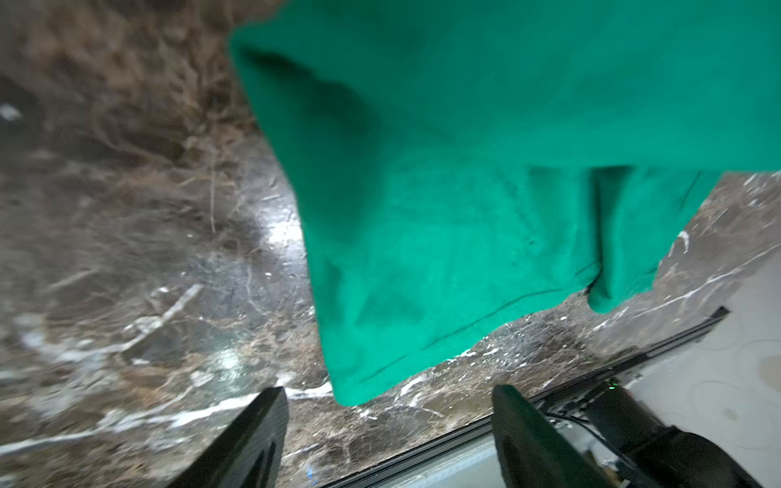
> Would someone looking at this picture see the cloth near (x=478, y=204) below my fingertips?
No.
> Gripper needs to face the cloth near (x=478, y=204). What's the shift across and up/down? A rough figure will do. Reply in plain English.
Translate 4 cm right and 5 cm up.
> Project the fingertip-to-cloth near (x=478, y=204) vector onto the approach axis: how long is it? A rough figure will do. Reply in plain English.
That'd be 5 cm.
